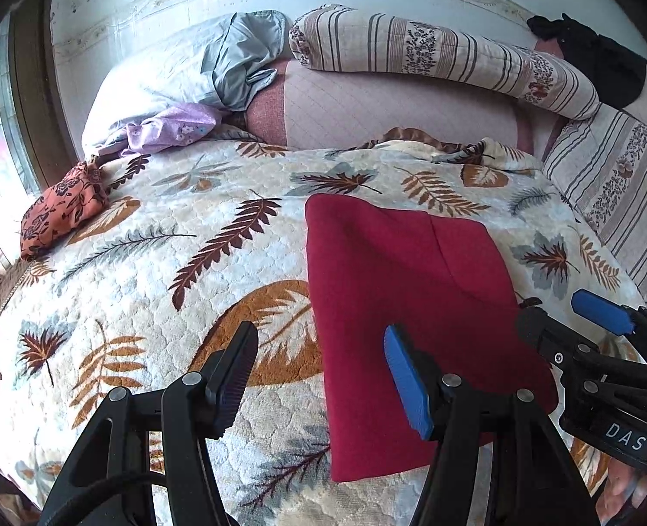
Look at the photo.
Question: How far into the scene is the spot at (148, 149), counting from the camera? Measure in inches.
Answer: Somewhere near 17.7 in.

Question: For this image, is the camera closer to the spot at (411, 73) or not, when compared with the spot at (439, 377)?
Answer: no

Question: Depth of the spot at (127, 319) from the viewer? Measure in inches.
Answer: The spot at (127, 319) sits about 9.2 in away.

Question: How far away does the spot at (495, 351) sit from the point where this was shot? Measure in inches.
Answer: 6.1 in.

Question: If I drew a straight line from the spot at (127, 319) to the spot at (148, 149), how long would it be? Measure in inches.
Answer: 16.1 in or so.

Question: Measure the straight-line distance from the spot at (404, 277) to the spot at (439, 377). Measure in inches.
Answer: Roughly 5.8 in in a straight line.

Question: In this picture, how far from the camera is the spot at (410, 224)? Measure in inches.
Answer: 10.1 in from the camera.

